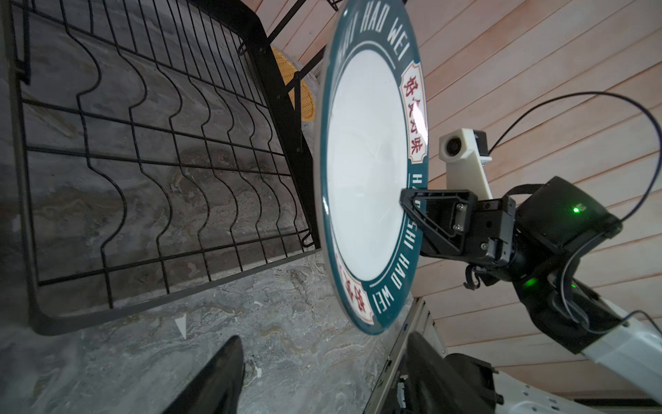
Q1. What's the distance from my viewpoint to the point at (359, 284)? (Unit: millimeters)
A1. 149

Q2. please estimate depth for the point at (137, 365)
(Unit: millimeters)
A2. 180

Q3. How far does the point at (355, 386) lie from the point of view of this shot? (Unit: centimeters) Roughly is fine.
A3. 35

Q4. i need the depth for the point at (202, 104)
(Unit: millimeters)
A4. 325

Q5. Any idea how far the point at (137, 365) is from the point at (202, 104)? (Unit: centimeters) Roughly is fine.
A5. 29

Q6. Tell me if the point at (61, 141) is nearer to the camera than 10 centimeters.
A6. no

